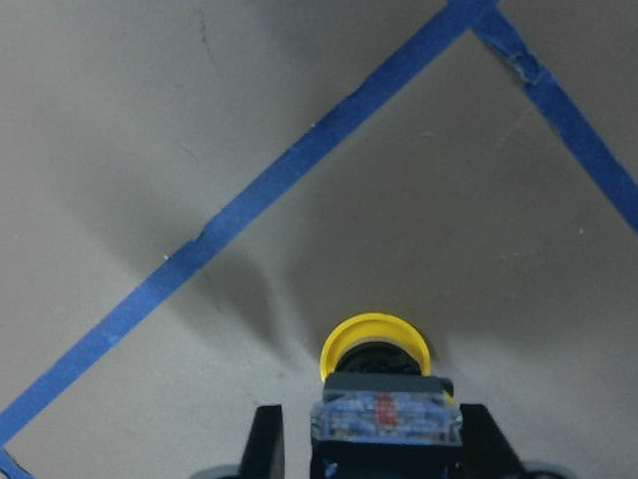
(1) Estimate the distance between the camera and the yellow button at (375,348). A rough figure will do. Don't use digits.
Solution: seven inches
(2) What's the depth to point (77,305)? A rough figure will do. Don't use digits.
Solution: eight inches
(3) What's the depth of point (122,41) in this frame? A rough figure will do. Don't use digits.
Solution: seven inches
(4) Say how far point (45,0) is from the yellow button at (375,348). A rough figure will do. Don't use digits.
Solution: six inches
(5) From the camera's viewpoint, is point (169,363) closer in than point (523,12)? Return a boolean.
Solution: false
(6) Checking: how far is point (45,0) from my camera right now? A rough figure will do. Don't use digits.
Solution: seven inches
